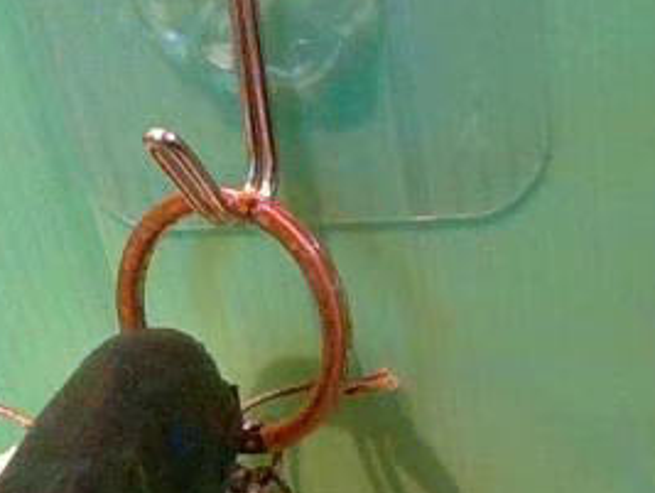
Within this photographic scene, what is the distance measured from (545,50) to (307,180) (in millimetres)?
29

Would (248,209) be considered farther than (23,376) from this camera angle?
No

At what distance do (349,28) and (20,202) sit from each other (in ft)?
0.160

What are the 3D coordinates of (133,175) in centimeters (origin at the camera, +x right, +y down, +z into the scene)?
(-2.2, -0.8, 11.9)

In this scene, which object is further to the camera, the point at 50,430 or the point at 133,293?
the point at 133,293

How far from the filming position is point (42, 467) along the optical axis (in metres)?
0.076

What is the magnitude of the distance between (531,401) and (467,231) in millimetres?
22

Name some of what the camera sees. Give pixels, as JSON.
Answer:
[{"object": "clear stick-on hook", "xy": [239, 28]}]

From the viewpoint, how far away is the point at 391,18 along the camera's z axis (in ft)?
0.335

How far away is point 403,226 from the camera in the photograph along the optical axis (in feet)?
0.361

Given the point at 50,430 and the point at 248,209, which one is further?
the point at 248,209

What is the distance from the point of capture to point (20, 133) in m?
0.123

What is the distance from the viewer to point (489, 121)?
0.103 metres

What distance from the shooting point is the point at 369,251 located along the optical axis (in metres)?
0.112

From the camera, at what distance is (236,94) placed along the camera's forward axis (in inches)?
4.29

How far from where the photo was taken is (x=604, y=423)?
111 millimetres

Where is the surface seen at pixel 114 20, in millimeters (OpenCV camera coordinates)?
(-22, -23, 112)
